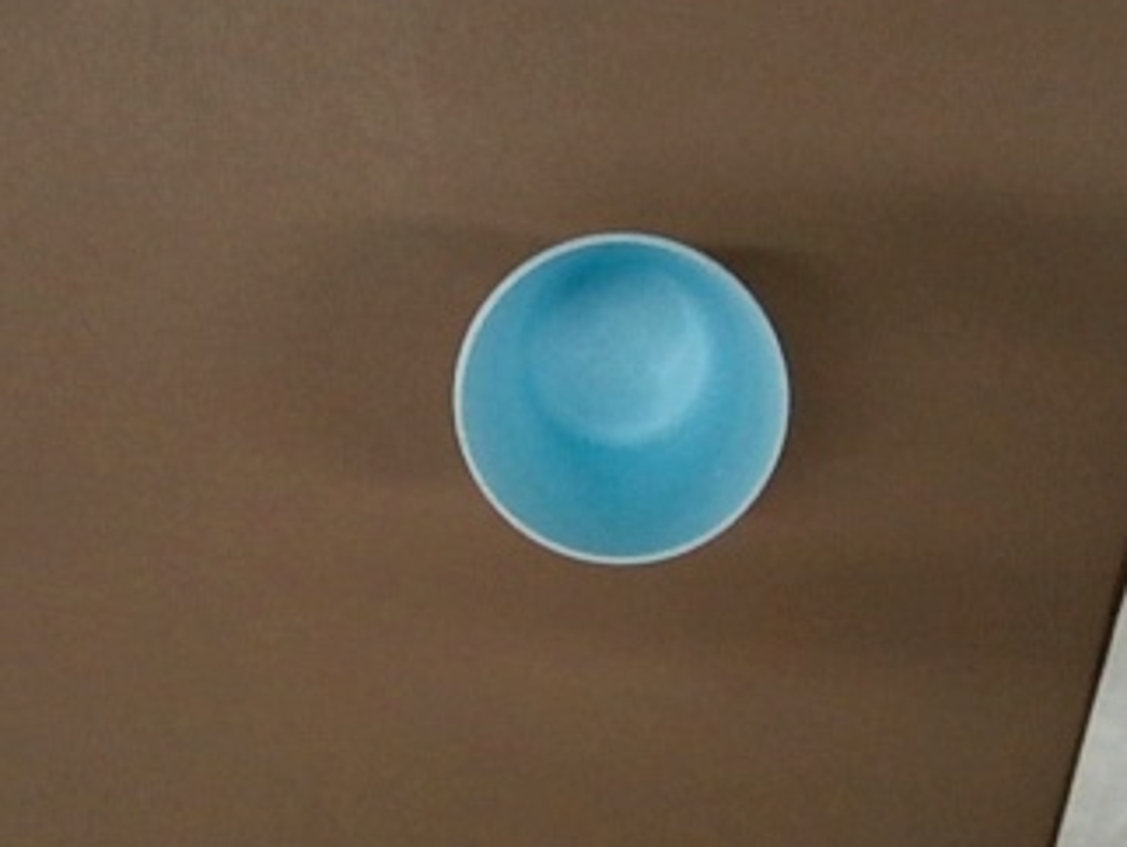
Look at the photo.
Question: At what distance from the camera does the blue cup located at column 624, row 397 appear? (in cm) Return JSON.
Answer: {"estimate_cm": 39.1}

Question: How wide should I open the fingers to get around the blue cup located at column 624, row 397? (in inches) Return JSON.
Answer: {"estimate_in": 3.1}

